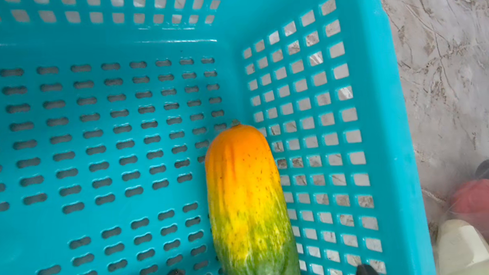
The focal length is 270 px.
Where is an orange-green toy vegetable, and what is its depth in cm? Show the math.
Position in the image: (254, 238)
Endpoints: (214, 242), (290, 223)
Size in pixels = √((290 - 214)² + (242 - 223)²) = 78 px
True size ≈ 4.5 cm
Distance from the camera = focal length × true size / size in pixels = 270 × 4.5 / 78 = 15.6 cm
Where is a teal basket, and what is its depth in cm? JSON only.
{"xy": [108, 13], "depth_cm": 14.9}
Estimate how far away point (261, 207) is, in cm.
15.1
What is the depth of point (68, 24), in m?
0.147
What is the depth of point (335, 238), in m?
0.165
